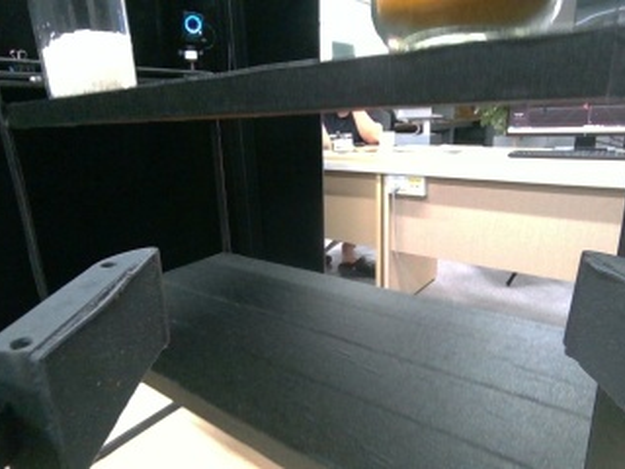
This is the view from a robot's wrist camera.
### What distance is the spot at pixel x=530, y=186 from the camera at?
I'd estimate 124.0 centimetres.

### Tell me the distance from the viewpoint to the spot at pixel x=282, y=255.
Close to 153.7 centimetres.

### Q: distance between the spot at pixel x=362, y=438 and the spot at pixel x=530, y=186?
Somewhere around 126.1 centimetres.

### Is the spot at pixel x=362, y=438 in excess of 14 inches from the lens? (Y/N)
N

